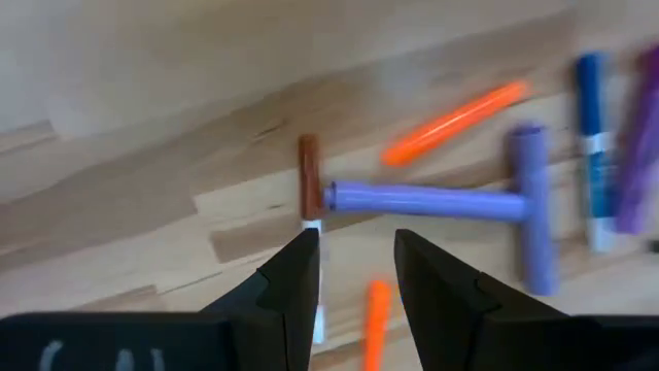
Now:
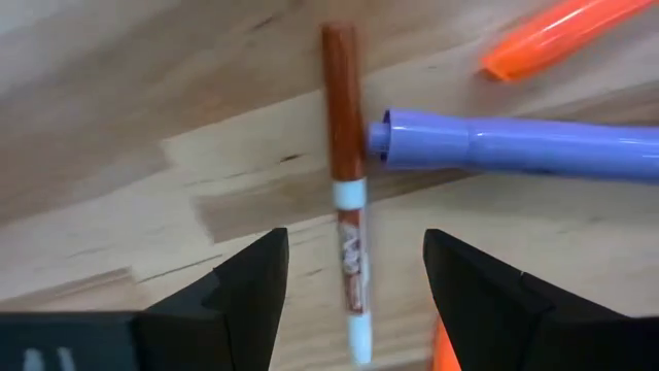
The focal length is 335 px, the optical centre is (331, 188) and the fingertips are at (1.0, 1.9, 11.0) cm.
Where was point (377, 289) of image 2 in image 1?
[328, 289]
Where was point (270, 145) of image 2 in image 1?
[262, 199]
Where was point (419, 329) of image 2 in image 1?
[355, 317]
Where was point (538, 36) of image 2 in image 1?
[411, 144]
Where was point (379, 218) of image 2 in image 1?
[328, 243]
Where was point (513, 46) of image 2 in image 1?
[398, 149]
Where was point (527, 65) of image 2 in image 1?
[405, 158]
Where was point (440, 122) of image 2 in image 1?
[363, 187]
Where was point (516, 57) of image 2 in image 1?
[399, 154]
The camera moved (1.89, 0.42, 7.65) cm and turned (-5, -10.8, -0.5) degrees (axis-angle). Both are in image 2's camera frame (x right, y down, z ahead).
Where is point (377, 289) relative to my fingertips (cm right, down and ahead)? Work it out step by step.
In image 1: (328, 289)
Lens distortion: small
Corrected for the turn = (328, 289) rotated by (5, 10.8, 0.5) degrees = (390, 259)
Shift in y = 259 - 289 = -30 px
Pixels from centre = 259 - 188 = 71 px
Depth = (focal length · move down - pixels from centre · move ahead) / shift = (335 · 0.42 - 71 · 7.65) / (-30) = (140.7 - 543.15) / (-30) = -402.45 / (-30) = 13.4 cm
Right of the camera = (x - centre x) · depth / focal length = (377 - 331) · 13.4 / 335 = 1.8 cm
Down from the camera = (y - centre y) · depth / focal length = (289 - 188) · 13.4 / 335 = 4.0 cm
Offset = (right, down, depth) - fingertips = (1.8, 4.0, 13.4) - (1.0, 1.9, 11.0) = (0.8, 2.1, 2.4) cm
Between the fingers? no
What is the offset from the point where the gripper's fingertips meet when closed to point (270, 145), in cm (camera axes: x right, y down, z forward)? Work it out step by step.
In image 1: (262, 199)
Lens distortion: small
Corrected for the turn = (262, 199) rotated by (5, 10.8, 0.5) degrees = (326, 169)
Shift in x = 326 - 270 = 56 px
Pixels from centre = 326 - 331 = -5 px
Depth = (focal length · move right - pixels from centre · move ahead) / shift = (335 · 1.89 - (-5) · 7.65) / 56 = (633.15 - (-38.25)) / 56 = 671.4 / 56 = 12.0 cm
Right of the camera = (x - centre x) · depth / focal length = (270 - 331) · 12.0 / 335 = -2.2 cm
Down from the camera = (y - centre y) · depth / focal length = (145 - 188) · 12.0 / 335 = -1.5 cm
Offset = (right, down, depth) - fingertips = (-2.2, -1.5, 12.0) - (1.0, 1.9, 11.0) = (-3.2, -3.4, 1.0) cm
Between the fingers? no
